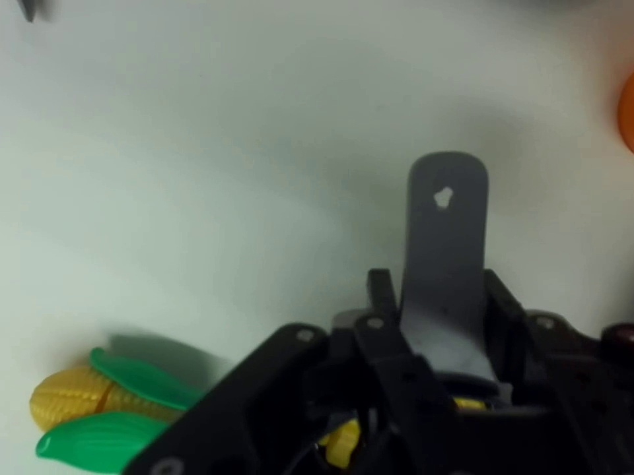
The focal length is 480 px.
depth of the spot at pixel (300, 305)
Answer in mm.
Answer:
229 millimetres, roughly.
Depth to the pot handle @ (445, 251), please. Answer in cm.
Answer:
The pot handle @ (445, 251) sits about 15.1 centimetres away.
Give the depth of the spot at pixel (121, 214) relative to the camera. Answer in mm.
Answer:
Its depth is about 224 millimetres.
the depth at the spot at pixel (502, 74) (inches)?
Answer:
About 8.1 inches from the camera.
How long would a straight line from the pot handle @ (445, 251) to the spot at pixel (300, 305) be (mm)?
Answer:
I get 96 millimetres.
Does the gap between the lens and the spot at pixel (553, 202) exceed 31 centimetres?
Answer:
no
